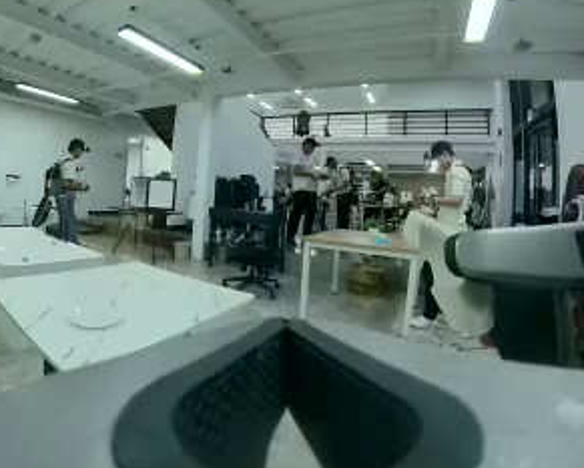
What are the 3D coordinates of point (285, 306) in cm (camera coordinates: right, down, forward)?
(-5.9, 73.8, 311.9)

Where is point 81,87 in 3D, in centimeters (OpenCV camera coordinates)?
(-370.6, -239.9, 418.0)

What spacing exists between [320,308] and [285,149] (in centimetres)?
358.8

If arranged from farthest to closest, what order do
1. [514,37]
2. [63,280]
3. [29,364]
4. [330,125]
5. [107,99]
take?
[330,125] → [107,99] → [514,37] → [29,364] → [63,280]

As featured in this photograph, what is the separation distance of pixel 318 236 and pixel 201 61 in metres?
2.973

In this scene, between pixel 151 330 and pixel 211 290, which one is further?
pixel 211 290

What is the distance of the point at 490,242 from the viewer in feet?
0.489

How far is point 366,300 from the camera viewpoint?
336.4cm

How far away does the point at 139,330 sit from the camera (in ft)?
2.537

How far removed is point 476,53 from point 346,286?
10.915ft

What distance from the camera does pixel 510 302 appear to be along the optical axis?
0.165 meters

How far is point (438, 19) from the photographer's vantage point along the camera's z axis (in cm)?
222.6

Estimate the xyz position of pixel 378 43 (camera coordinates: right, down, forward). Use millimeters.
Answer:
(1034, -2173, 2987)

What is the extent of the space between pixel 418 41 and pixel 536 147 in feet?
13.725

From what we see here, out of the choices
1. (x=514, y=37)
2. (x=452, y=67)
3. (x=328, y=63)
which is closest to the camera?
(x=514, y=37)

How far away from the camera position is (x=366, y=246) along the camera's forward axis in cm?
250.1

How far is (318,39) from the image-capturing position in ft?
9.776

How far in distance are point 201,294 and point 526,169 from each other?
725.7 centimetres

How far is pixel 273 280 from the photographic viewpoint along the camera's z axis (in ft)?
12.177

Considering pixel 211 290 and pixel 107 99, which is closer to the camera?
pixel 211 290

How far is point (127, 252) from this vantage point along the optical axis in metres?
4.557

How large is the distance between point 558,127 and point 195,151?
5956mm

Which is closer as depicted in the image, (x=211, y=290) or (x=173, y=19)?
(x=211, y=290)
